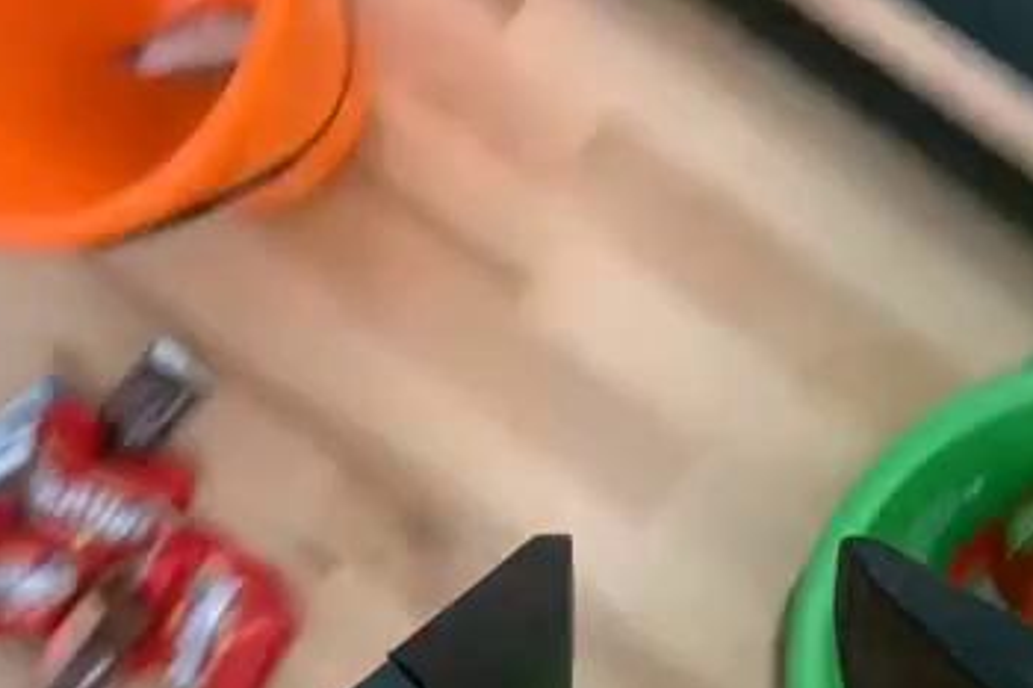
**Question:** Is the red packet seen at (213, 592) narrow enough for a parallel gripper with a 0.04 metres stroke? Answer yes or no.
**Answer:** no

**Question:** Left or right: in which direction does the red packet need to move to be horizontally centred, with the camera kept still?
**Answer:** right

